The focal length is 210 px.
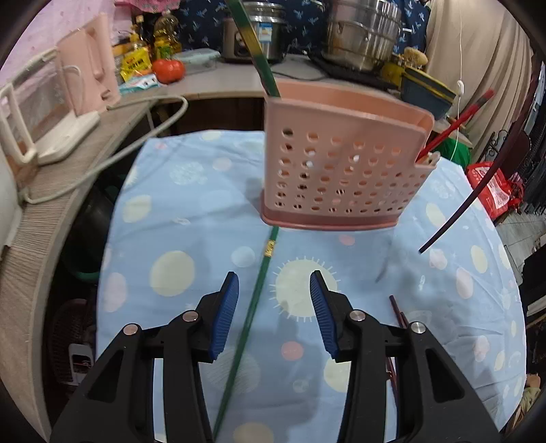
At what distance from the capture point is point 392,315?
18.1 cm

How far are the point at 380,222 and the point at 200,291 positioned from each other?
8.87 inches

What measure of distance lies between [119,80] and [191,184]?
0.596 m

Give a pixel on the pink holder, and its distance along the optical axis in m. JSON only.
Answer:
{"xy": [341, 163], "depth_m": 0.168}

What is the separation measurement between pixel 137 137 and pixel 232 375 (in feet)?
1.642

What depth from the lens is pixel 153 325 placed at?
0.530 feet

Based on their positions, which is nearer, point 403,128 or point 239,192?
point 403,128

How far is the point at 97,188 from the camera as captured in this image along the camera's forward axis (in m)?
0.344

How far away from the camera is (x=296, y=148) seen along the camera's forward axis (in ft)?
0.526

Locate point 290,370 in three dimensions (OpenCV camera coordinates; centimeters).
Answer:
(1.5, 13.1, 15.0)

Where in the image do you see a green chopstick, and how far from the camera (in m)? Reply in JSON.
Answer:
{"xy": [250, 318], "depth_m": 0.178}

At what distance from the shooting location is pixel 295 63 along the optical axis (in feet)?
2.218

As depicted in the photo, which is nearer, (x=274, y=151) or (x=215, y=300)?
(x=215, y=300)

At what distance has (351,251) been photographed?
0.739ft

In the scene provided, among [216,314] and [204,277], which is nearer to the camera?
[216,314]

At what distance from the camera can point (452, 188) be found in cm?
32.2

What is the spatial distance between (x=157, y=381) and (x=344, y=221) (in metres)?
0.263

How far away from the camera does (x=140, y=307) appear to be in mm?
170

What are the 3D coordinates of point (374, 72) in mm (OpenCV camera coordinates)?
(363, -537, 551)

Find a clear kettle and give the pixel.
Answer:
(44, 112)
